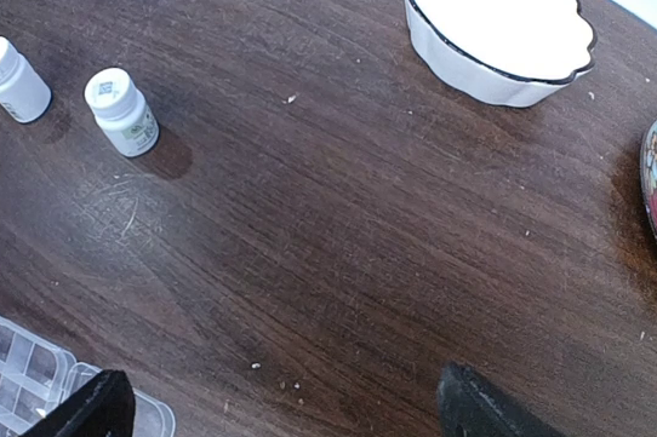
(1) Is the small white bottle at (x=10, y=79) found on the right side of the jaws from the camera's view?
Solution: Nope
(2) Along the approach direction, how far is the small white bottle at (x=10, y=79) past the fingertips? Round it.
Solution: 16 centimetres
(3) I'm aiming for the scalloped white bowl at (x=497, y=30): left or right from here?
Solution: Right
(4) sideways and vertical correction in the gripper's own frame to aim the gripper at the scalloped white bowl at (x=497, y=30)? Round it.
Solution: Right by 15 centimetres, up by 8 centimetres
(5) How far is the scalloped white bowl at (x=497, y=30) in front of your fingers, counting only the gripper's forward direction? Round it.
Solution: 21 centimetres
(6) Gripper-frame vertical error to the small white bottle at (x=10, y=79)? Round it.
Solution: Up by 6 centimetres
